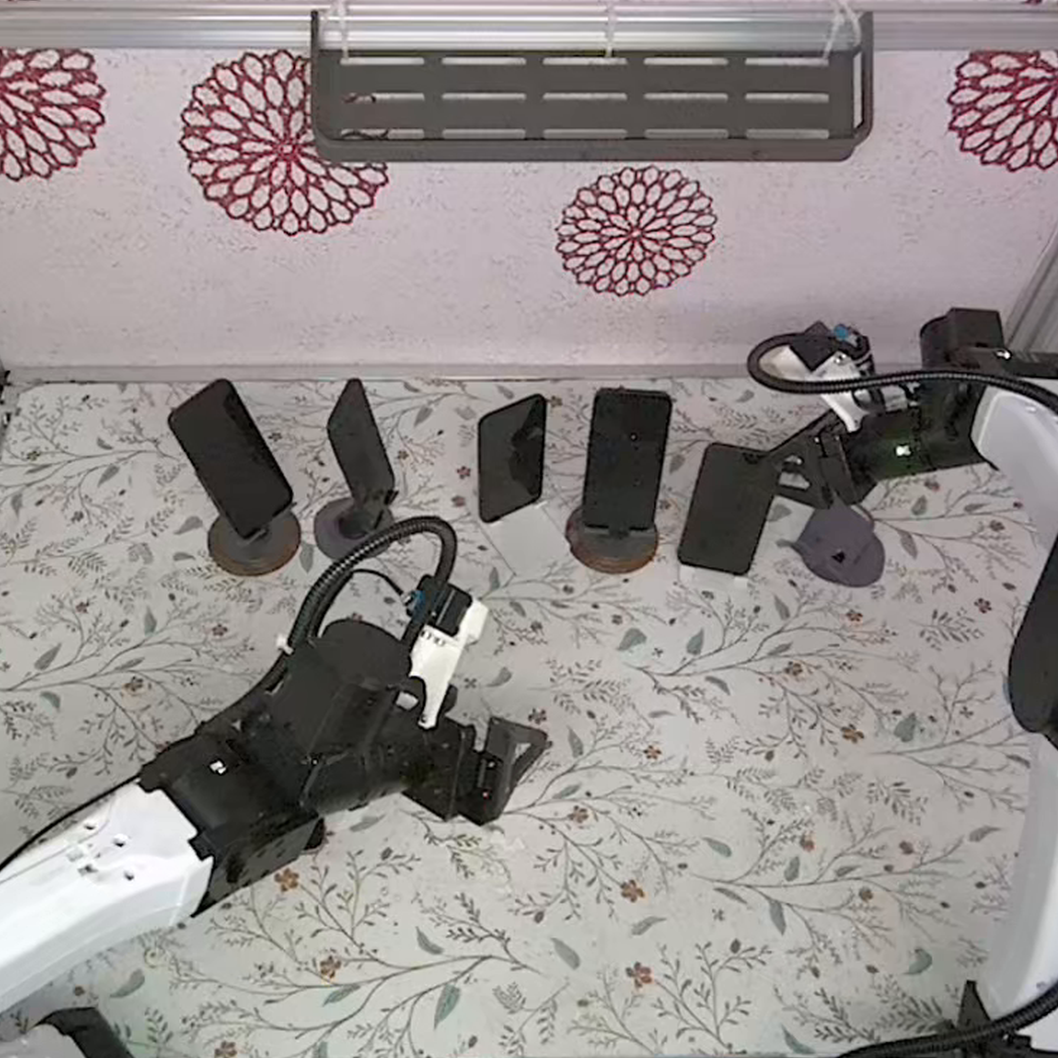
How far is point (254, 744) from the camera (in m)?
0.631
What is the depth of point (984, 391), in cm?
75.5
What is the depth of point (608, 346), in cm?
127.6
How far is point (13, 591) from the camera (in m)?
1.054
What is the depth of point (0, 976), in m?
0.473
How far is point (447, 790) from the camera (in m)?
0.695
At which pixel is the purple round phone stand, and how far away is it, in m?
(340, 526), 1.089 m
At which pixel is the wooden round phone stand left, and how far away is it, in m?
(239, 555), 1.062 m
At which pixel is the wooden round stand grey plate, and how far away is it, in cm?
(611, 552), 108.1 cm
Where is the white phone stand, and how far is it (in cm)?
(533, 547), 108.5 cm
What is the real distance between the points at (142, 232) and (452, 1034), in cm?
82.0
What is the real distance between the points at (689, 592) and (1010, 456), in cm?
38.3
